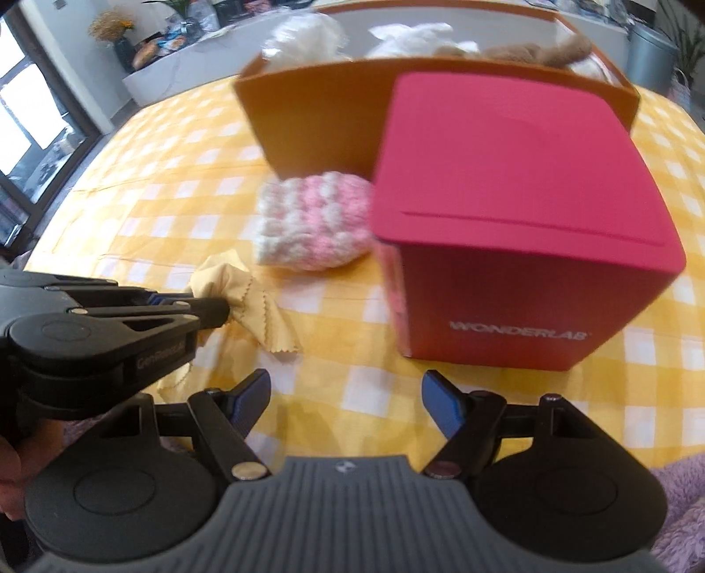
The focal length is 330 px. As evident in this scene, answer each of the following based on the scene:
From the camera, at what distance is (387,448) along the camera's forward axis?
0.630 ft

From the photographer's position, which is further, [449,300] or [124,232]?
[124,232]

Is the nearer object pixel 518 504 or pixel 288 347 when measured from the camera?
pixel 518 504

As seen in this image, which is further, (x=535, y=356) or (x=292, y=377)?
(x=292, y=377)

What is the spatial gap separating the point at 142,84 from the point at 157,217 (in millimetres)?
2210

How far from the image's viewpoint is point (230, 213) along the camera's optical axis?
321mm

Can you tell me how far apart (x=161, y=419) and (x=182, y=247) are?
0.929 ft

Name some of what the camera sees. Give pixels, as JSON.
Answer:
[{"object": "red box", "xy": [511, 229]}]

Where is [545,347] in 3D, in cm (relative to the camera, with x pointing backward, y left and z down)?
(-15.1, -10.4, 2.6)

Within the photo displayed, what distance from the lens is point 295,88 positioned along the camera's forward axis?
0.630 feet

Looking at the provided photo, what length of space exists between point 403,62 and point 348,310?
173 millimetres

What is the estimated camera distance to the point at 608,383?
6.80 inches

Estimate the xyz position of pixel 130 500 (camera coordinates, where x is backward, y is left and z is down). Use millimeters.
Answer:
(-43, 41, 38)

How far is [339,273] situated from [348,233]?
0.135 feet

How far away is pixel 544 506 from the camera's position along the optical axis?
0.044 metres

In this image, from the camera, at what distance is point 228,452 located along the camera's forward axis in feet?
0.204

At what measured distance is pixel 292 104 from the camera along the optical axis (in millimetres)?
205

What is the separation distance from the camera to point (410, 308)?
5.42 inches
